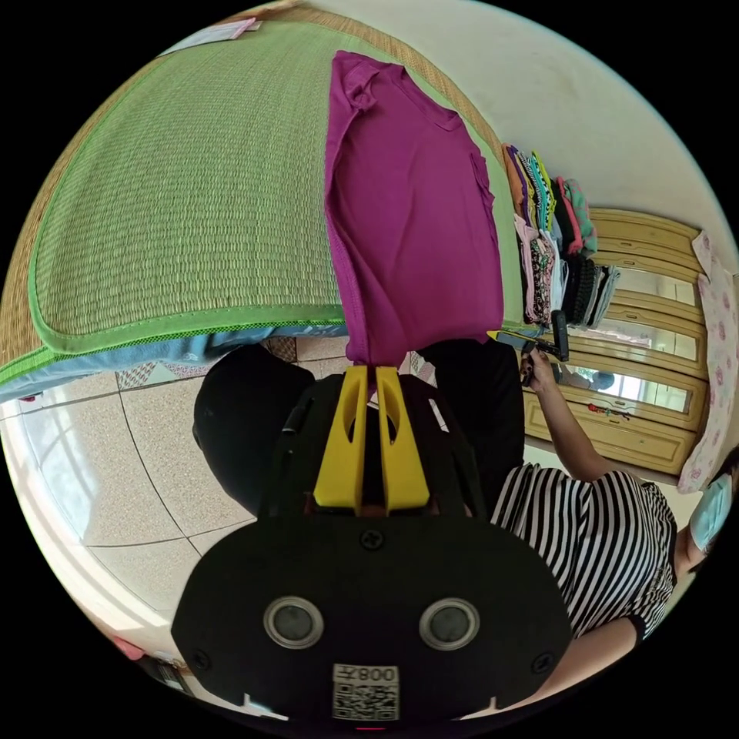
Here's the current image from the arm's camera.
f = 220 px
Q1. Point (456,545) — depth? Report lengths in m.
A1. roughly 0.044 m

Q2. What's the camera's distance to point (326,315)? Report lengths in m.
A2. roughly 0.188 m

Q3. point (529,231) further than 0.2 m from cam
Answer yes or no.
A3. yes

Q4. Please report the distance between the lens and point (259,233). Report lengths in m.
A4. roughly 0.137 m

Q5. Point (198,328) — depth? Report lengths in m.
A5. roughly 0.122 m

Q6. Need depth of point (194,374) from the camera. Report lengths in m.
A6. roughly 0.491 m

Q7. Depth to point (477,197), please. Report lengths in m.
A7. roughly 0.354 m

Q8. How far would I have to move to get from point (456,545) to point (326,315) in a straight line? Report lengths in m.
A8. roughly 0.186 m

